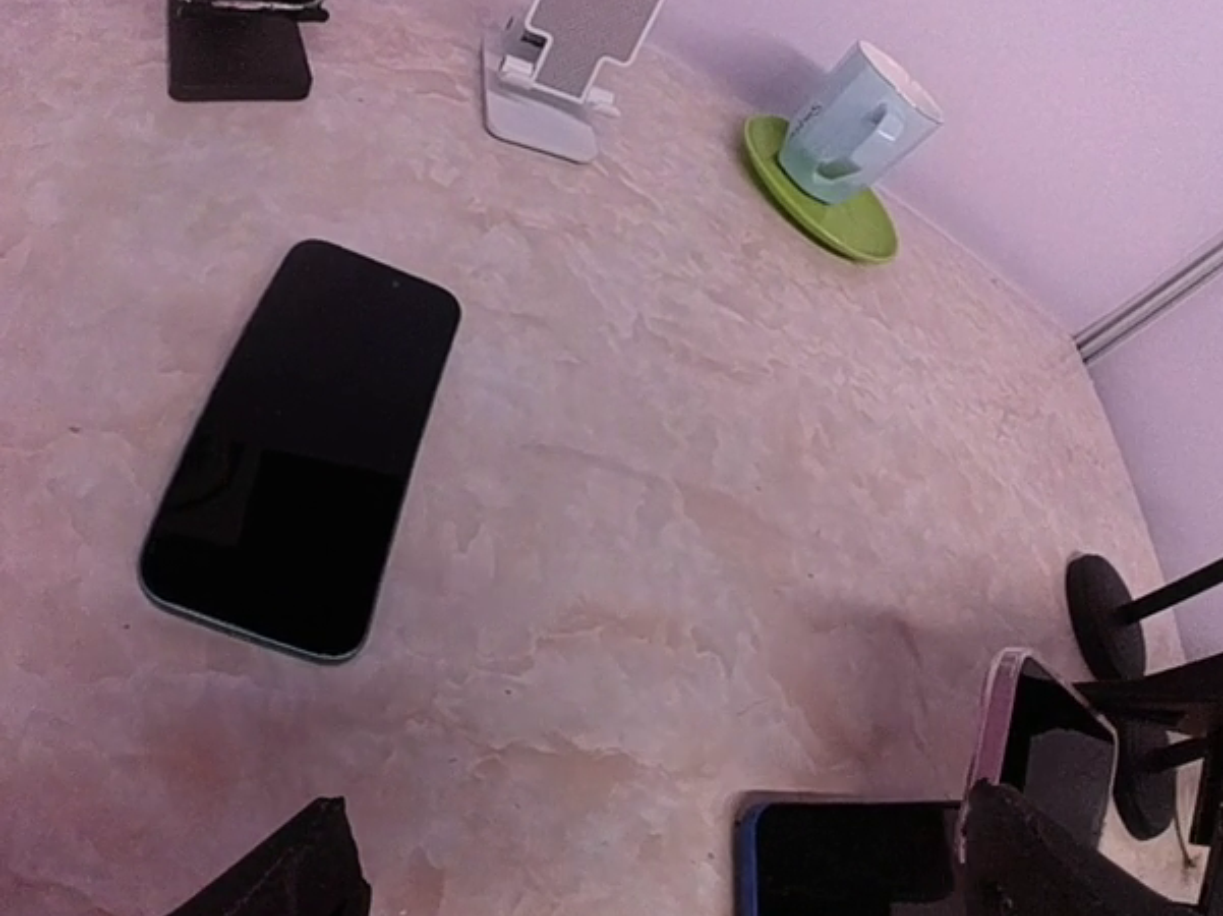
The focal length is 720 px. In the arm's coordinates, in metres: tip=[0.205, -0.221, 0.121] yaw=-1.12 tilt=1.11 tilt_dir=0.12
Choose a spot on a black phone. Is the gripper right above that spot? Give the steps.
Black phone: pixel (302, 454)
Going straight down, the gripper lands at: (429, 854)
Gap right in the picture ≈ -0.057 m
Gap up in the picture ≈ 0.110 m
Picture right, in the arm's axes = (cos(yaw), sin(yaw)) = (cos(-1.12), sin(-1.12)) = (0.436, -0.900)
Picture up, in the arm's axes = (-sin(yaw), cos(yaw)) = (0.900, 0.436)
Move = gap right × picture right + gap up × picture up = -0.057 × (0.436, -0.900) + 0.110 × (0.900, 0.436) = (0.074, 0.099) m
Goal = tip + move = (0.205, -0.221) + (0.074, 0.099) = (0.279, -0.122) m
Length of the move = √(0.074² + 0.099²) = 0.124 m
Lined up (within 0.02 m)? 0.124 ≥ 0.02, so no
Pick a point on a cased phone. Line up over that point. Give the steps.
Cased phone: pixel (1042, 739)
Going straight down, the gripper lands at: (429, 854)
Gap right in the picture ≈ 0.186 m
Gap up in the picture ≈ 0.030 m
Picture right, in the arm's axes = (cos(yaw), sin(yaw)) = (cos(-1.12), sin(-1.12)) = (0.436, -0.900)
Picture up, in the arm's axes = (-sin(yaw), cos(yaw)) = (0.900, 0.436)
Move = gap right × picture right + gap up × picture up = 0.186 × (0.436, -0.900) + 0.030 × (0.900, 0.436) = (0.108, -0.154) m
Goal = tip + move = (0.205, -0.221) + (0.108, -0.154) = (0.313, -0.375) m
Length of the move = √(0.108² + (-0.154)²) = 0.188 m
Lined up before moving (within 0.02 m)? 0.188 ≥ 0.02, so no
